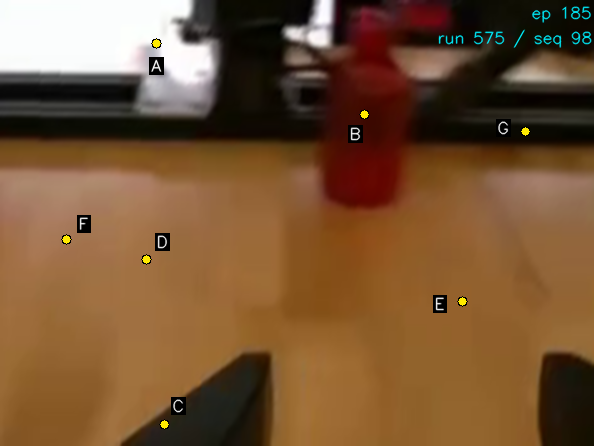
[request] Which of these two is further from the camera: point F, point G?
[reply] point G
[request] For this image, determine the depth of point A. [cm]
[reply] 71 centimetres
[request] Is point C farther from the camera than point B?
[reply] no
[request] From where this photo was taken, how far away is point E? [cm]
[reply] 48 centimetres
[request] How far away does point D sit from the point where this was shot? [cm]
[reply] 50 centimetres
